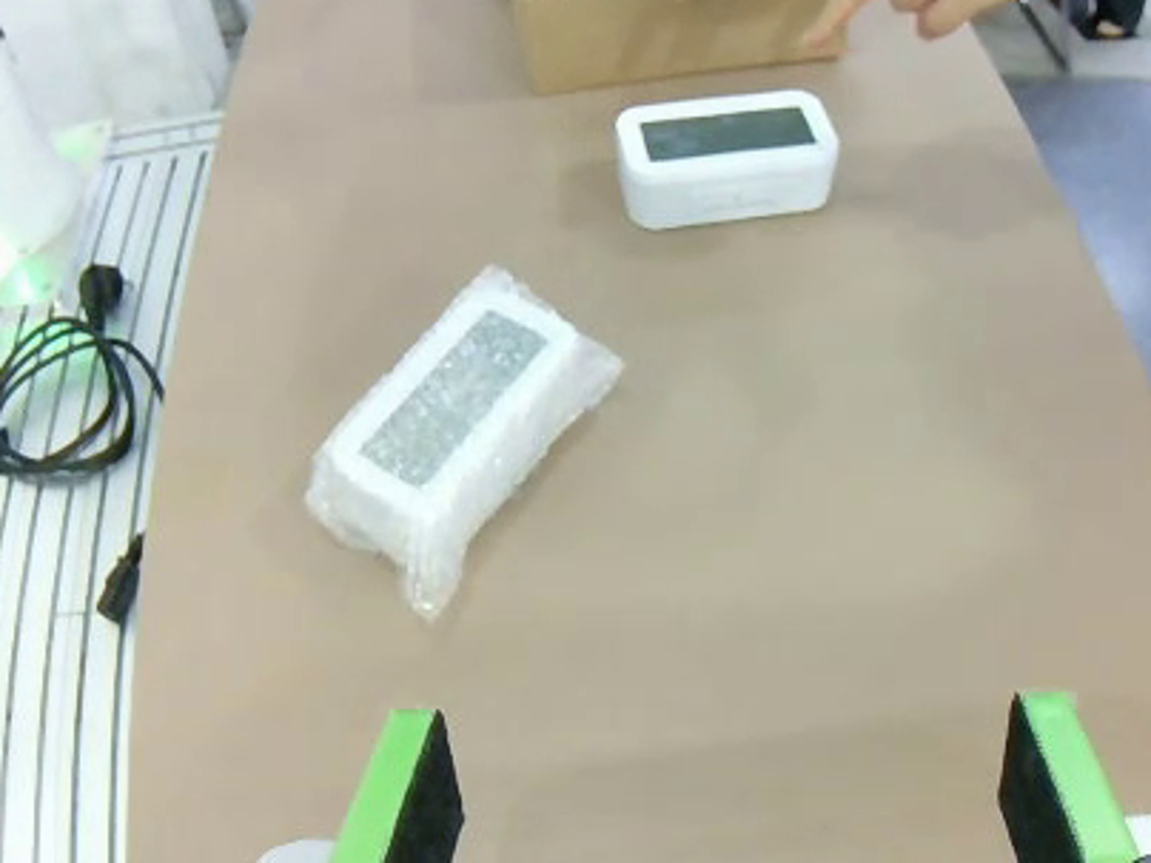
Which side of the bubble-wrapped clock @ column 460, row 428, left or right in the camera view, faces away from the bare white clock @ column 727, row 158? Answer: left
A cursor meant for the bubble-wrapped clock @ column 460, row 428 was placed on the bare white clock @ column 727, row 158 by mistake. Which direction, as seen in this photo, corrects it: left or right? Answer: left
